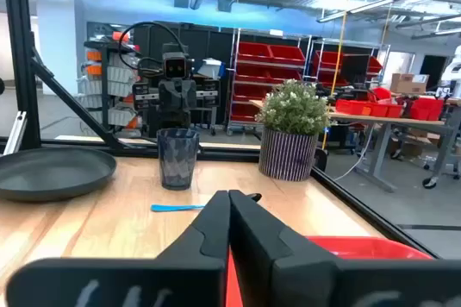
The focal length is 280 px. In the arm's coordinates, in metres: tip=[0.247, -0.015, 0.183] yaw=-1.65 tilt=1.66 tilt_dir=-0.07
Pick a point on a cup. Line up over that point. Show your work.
Cup: pixel (177, 140)
Where the gripper would land: below the image
Offset right in the image ≈ -0.049 m
Offset up in the image ≈ 0.417 m
Image right, in the arm's axes = (cos(yaw), sin(yaw)) = (cos(-1.65), sin(-1.65)) = (-0.079, -0.997)
Image up, in the arm's axes = (-sin(yaw), cos(yaw)) = (0.997, -0.079)
Move = offset right × image right + offset up × image up = -0.049 × (-0.079, -0.997) + 0.417 × (0.997, -0.079) = (0.420, 0.016) m
Goal = tip + move = (0.247, -0.015) + (0.420, 0.016) = (0.667, 0.001) m
Distance to move = √(0.420² + 0.016²) = 0.420 m
Lined up before moving (within 0.02 m)? 0.420 ≥ 0.02, so no
